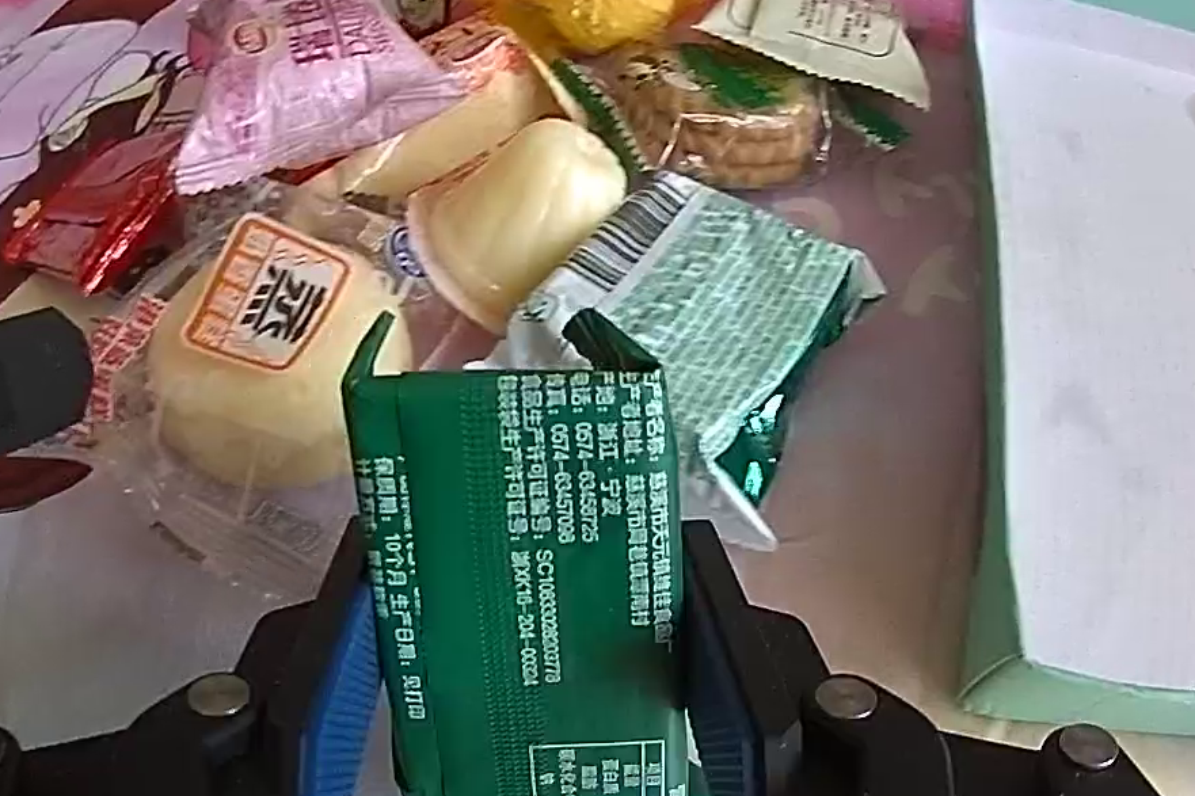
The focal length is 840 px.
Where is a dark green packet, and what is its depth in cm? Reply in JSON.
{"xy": [528, 585], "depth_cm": 9.7}
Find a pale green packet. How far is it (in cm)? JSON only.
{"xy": [711, 300], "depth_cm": 15.8}
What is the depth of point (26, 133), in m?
0.283
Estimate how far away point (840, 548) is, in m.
0.148
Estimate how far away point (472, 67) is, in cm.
20.7
